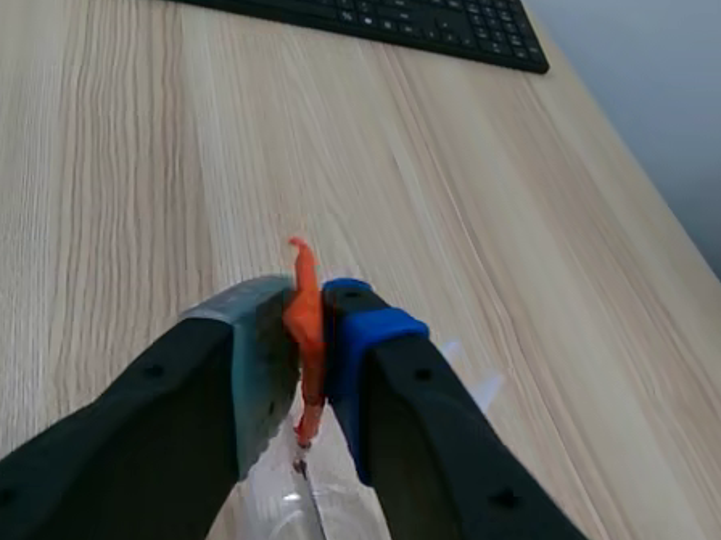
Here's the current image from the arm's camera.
1. Give the depth of pixel (388, 270) relative to the camera.
About 0.388 meters.
2. Give the depth of pixel (490, 28) relative to the camera.
About 0.617 meters.
3. Give the depth of pixel (547, 471) relative to the camera.
About 0.332 meters.
